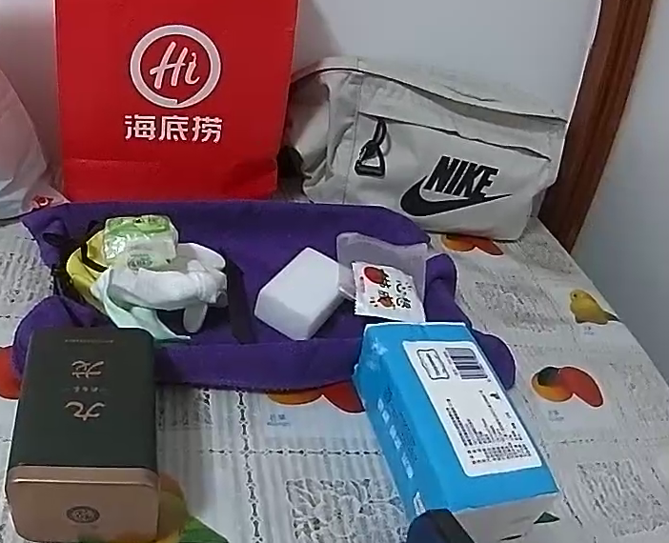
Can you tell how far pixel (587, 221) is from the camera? The depth is 34.9 in.
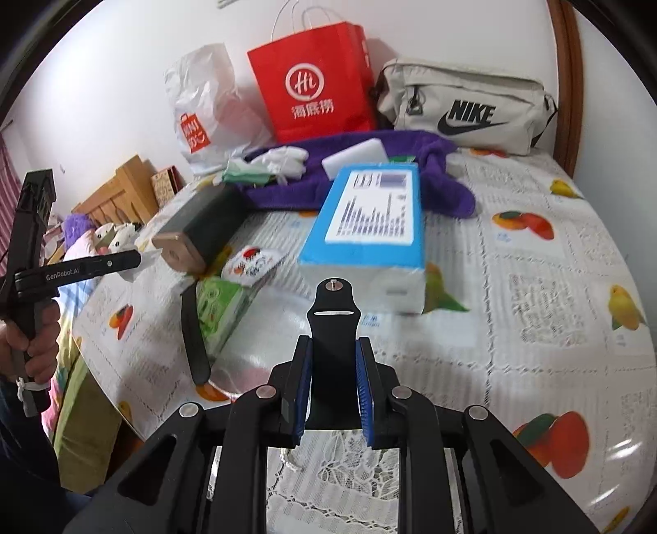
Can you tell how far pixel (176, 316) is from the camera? The depth is 9.8 in.
